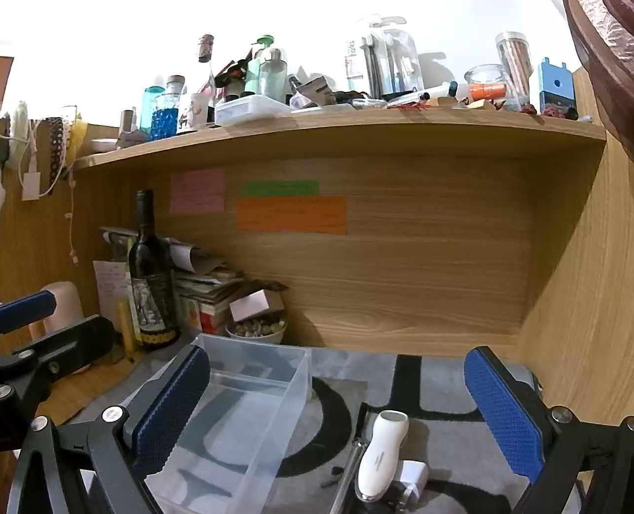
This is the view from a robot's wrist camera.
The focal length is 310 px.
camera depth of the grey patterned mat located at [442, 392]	373 mm
